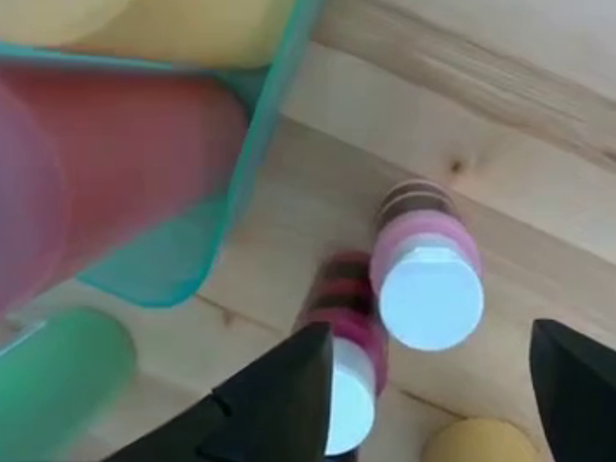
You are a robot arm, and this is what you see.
If the small pink white-capped paint bottle located at column 425, row 263 were shoved sideways into the green bottle located at column 9, row 412, which side of the small pink white-capped paint bottle located at column 425, row 263 would take the hit, left or right, as the camera sees it? Answer in JSON.
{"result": "left"}
Measuring in pixels up from the bottom edge of the photo, is the green bottle located at column 9, row 412 at a lesser height than the small pink white-capped paint bottle located at column 425, row 263? Answer in JSON.
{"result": "yes"}
Drawing a vertical line through the small pink white-capped paint bottle located at column 425, row 263, how many of the green bottle located at column 9, row 412 and the small pink white-capped paint bottle located at column 425, row 263 lie strictly to its left in the picture: one or none? Answer in JSON.
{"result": "one"}
